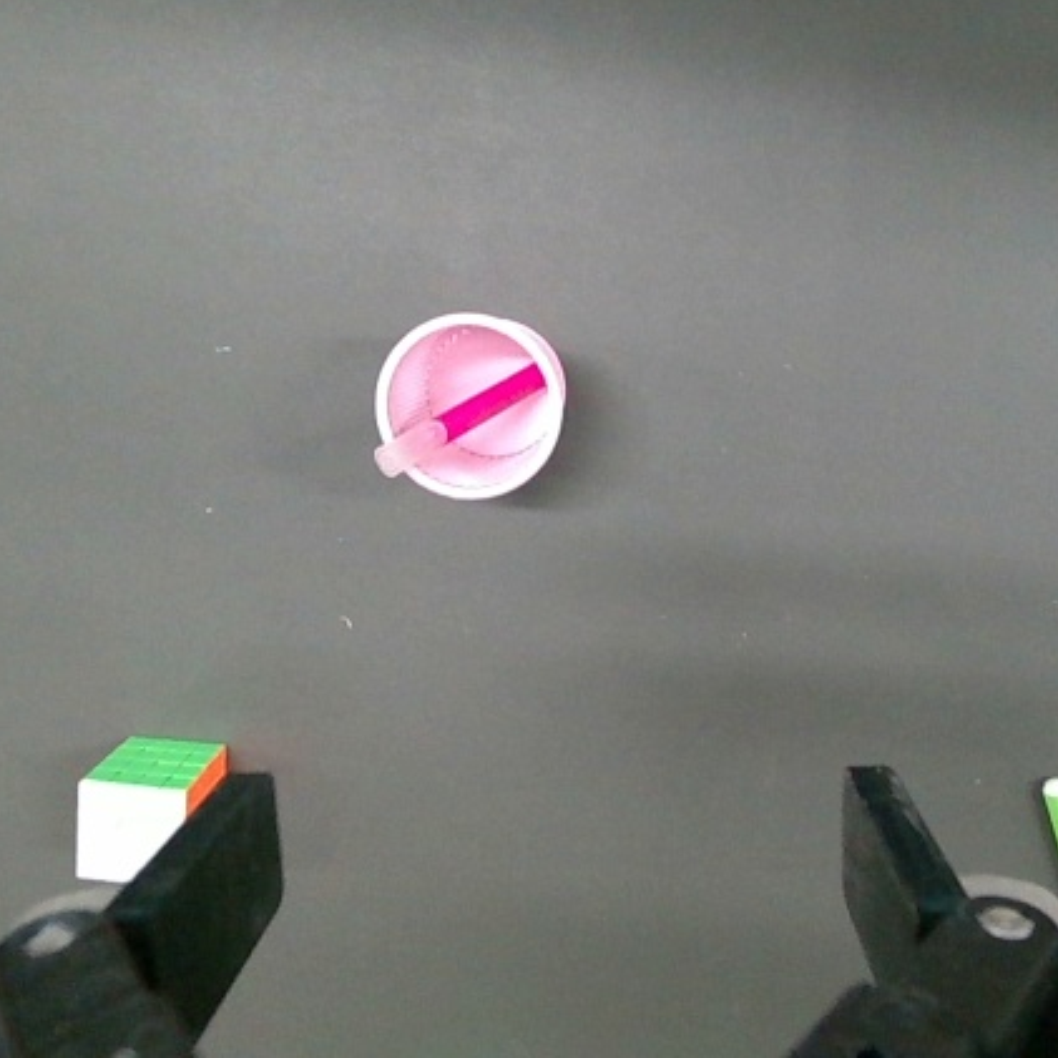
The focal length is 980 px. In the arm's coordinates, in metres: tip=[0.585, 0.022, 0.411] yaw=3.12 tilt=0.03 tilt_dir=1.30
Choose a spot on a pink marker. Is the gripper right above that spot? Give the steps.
Pink marker: at (430, 436)
Going straight down, the gripper lands at: (614, 487)
Offset right in the image ≈ -0.087 m
Offset up in the image ≈ 0.041 m
Image right, in the arm's axes = (cos(yaw), sin(yaw)) = (cos(3.12), sin(3.12)) = (-1.000, 0.022)
Image up, in the arm's axes = (-sin(yaw), cos(yaw)) = (-0.022, -1.000)
Move = offset right × image right + offset up × image up = -0.087 × (-1.000, 0.022) + 0.041 × (-0.022, -1.000) = (0.086, -0.043) m
Target = tip + move = (0.585, 0.022) + (0.086, -0.043) = (0.671, -0.021) m
Length of the move = √(0.086² + (-0.043)²) = 0.096 m
Lined up (within 0.02 m)? 0.096 ≥ 0.02, so no
